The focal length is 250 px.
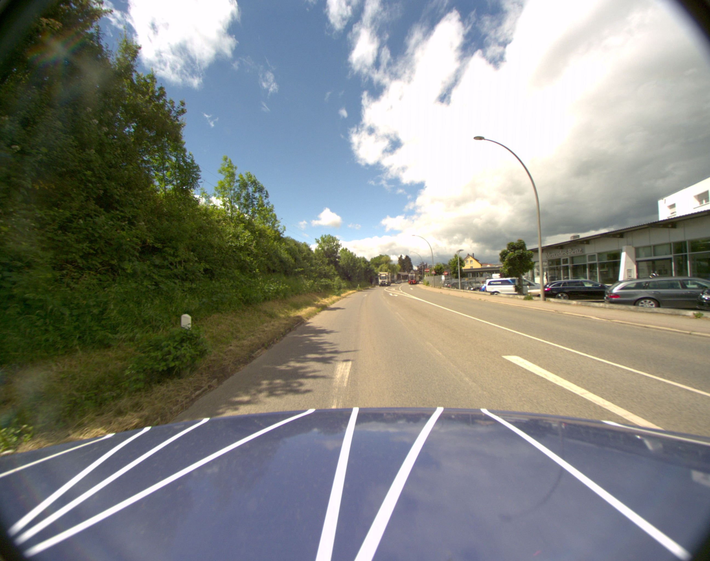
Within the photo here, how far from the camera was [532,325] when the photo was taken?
8669mm

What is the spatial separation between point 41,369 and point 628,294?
18.2 metres

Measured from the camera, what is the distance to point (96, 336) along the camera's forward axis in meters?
4.23

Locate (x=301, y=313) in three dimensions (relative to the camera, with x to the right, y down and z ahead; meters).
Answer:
(-2.59, 1.41, 11.69)

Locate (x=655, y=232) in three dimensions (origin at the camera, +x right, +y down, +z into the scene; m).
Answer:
(23.32, -3.97, 19.41)

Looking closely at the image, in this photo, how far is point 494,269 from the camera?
79537 millimetres

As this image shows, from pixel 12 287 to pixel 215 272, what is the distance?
5604 mm

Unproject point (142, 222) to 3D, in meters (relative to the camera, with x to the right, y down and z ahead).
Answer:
(-6.08, -1.72, 7.09)

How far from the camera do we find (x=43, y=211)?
16.1ft

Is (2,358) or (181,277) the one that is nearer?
(2,358)

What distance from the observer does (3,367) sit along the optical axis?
10.0ft

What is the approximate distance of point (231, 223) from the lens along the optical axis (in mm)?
13997

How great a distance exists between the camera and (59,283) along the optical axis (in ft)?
14.4

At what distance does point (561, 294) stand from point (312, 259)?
75.8 feet

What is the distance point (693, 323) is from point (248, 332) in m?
13.6

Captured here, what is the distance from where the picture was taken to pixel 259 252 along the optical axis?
43.5ft

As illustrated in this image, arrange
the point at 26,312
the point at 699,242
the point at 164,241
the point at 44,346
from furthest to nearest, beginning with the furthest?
1. the point at 699,242
2. the point at 164,241
3. the point at 26,312
4. the point at 44,346

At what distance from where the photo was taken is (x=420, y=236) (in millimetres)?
46153

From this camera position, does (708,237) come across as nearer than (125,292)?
No

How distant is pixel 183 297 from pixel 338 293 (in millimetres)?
16468

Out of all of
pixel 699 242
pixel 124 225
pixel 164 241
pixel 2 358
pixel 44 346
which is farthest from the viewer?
pixel 699 242

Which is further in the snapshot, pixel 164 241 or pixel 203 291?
pixel 203 291

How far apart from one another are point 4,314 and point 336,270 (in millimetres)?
34944
